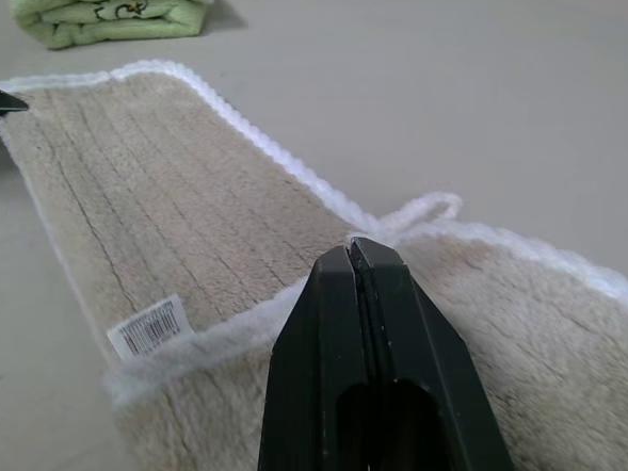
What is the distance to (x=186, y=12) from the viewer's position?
36.6cm

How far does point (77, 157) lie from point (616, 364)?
20.2 cm

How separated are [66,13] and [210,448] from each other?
15.64 inches

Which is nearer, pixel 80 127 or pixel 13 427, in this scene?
pixel 13 427

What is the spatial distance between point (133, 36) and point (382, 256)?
14.96 inches

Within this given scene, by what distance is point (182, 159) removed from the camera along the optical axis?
0.596 ft

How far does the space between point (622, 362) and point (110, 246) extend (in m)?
0.14

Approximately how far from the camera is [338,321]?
0.07m

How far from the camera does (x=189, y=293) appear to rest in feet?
0.40

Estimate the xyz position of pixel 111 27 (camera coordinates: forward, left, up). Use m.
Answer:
(0.362, 0.177, 0.182)

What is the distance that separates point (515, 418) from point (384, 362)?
0.118 feet

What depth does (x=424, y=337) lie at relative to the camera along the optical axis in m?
0.06

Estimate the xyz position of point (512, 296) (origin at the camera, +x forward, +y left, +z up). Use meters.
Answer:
(0.099, -0.046, -0.014)

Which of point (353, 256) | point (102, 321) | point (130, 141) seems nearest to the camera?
point (353, 256)

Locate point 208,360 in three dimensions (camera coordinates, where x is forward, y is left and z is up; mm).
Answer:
(99, 25, -29)

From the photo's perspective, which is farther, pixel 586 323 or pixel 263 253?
pixel 263 253

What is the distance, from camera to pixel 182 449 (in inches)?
3.30

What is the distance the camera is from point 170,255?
5.31 inches

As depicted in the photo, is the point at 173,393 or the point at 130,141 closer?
the point at 173,393

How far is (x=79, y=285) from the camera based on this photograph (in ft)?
0.45

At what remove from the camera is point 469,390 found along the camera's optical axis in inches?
2.32

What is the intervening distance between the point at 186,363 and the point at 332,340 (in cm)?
5.1

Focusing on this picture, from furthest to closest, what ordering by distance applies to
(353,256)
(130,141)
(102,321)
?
1. (130,141)
2. (102,321)
3. (353,256)
